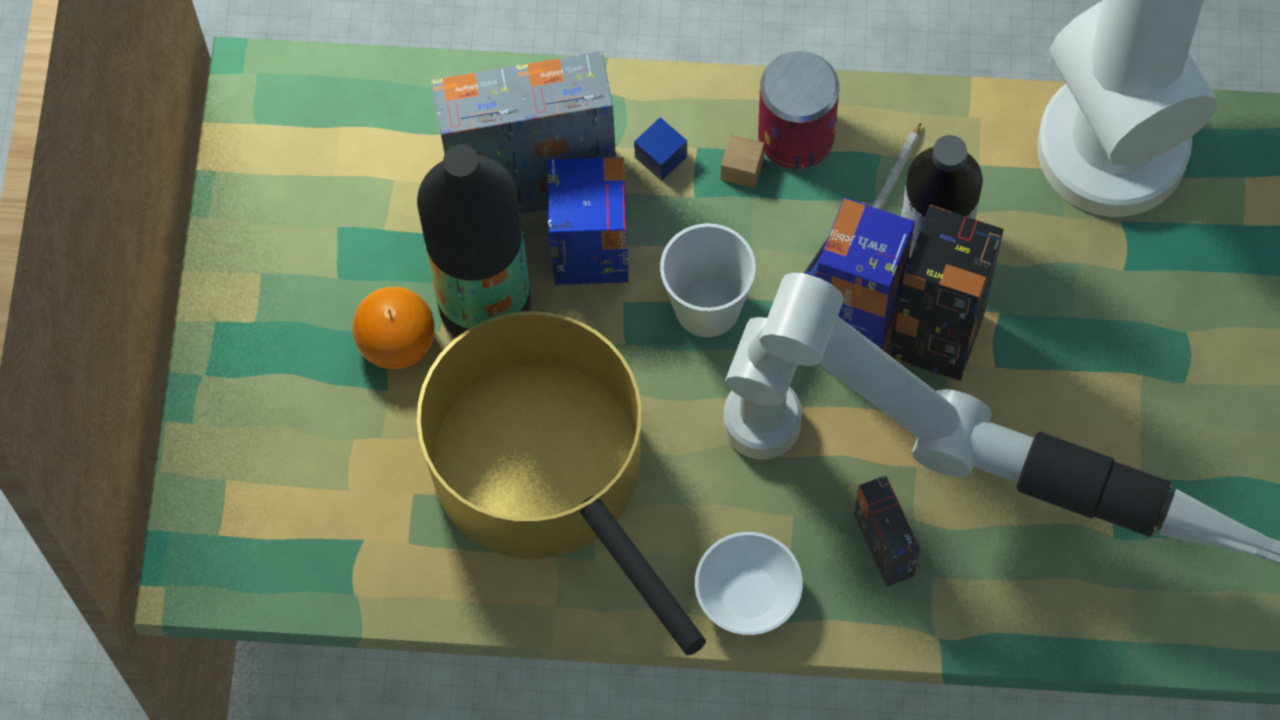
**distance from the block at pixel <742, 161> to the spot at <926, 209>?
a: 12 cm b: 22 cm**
b

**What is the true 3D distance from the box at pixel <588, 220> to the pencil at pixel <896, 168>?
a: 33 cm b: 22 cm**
a

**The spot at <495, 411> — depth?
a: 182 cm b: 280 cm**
b

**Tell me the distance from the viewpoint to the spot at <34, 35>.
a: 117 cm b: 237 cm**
b

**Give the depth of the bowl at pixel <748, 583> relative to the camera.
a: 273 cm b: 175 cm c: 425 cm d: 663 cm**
a

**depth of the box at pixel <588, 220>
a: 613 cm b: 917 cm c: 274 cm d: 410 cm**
c

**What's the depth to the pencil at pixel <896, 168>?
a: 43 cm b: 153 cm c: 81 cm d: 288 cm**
d

